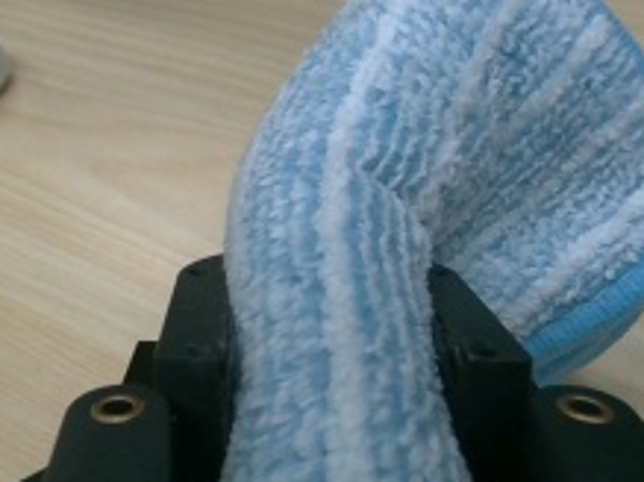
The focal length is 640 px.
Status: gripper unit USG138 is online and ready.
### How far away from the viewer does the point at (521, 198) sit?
10.5 centimeters

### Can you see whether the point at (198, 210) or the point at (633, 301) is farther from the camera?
the point at (198, 210)

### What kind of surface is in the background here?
A pale wood-grain surface

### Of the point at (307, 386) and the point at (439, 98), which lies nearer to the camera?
the point at (307, 386)

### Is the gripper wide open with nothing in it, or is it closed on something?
It looks closed on a soft blue cloth, with a black jaw on either side.

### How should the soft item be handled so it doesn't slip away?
Keep a firm grip on the bunched fabric and move it slowly, so that the loose end doesn't snag.

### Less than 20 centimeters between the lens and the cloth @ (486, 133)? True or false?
true

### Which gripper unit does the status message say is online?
The status message says that unit USG138 is online.

